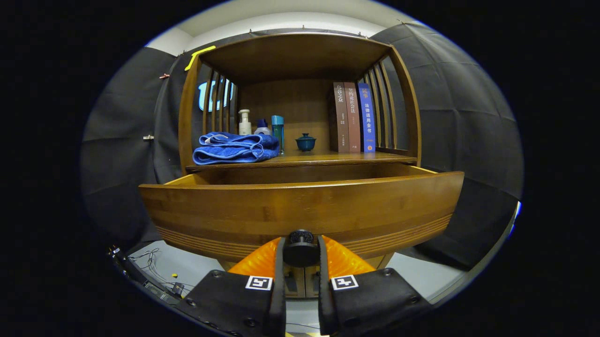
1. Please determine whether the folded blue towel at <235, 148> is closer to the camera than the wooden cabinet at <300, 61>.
Yes.
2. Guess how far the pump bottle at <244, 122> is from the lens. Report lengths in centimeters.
46.9 cm.
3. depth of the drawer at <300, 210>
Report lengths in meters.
0.139 m.
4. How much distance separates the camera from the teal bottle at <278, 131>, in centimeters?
46.8 cm.
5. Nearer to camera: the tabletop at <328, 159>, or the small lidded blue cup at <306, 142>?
The tabletop.
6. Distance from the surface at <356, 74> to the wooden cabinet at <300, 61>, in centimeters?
24.8 cm.
